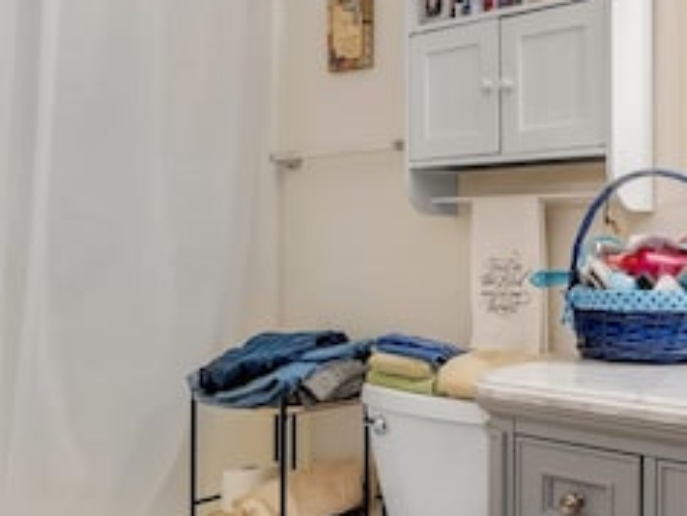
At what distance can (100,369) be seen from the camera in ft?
6.81

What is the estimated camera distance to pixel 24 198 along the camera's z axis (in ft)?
6.57

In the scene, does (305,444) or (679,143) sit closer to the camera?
(679,143)

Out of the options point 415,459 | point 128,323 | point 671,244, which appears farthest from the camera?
point 128,323

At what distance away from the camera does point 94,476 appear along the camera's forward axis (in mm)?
2082

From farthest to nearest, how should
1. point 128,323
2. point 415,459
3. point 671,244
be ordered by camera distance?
point 128,323 → point 415,459 → point 671,244

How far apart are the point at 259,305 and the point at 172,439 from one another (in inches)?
17.1

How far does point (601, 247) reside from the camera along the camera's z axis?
1.34m

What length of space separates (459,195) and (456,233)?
10 centimetres

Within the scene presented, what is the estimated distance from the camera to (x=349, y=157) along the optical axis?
228 cm

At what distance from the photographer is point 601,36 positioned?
1.47 metres

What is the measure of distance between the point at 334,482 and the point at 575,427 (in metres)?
1.06

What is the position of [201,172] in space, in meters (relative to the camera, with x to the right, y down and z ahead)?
(-0.34, -0.22, 2.26)

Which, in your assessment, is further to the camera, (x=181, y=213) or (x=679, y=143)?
(x=181, y=213)

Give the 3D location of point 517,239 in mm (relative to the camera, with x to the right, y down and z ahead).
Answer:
(393, -42, 1740)

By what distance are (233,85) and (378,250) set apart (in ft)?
1.99

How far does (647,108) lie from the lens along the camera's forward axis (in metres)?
1.52

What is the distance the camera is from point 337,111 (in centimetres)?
231

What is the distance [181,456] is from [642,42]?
1.53m

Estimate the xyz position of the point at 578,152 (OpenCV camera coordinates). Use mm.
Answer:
(462, -208, 1503)

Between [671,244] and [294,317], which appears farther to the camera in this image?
[294,317]

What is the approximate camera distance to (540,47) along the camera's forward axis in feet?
5.16
